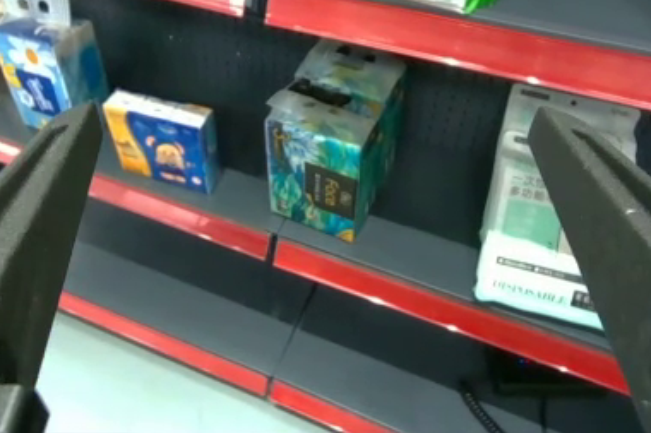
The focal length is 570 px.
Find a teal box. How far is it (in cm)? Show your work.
Position in the image: (50, 60)
Endpoints: (5, 79), (97, 45)
Size in pixels = sqrt((97 - 5)^2 + (79 - 45)^2) = 98 px
True size ≈ 14.8 cm
Depth = focal length * true size / size in pixels = 570 * 14.8 / 98 = 86.1 cm
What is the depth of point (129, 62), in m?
1.018
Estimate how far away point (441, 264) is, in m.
0.755
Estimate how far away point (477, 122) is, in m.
0.833
